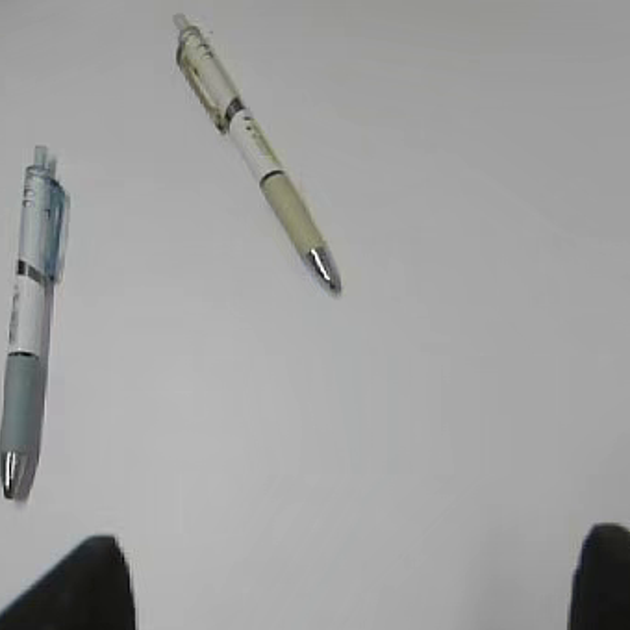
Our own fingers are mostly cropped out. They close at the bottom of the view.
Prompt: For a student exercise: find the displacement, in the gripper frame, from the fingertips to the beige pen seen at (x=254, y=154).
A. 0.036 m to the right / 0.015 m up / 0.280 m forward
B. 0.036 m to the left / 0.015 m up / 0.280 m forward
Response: B

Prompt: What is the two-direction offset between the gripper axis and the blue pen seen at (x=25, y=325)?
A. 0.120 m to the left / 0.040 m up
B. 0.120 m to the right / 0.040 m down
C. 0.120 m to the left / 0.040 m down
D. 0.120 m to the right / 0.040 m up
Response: C

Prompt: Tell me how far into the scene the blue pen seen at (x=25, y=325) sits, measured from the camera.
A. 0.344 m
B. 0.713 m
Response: A

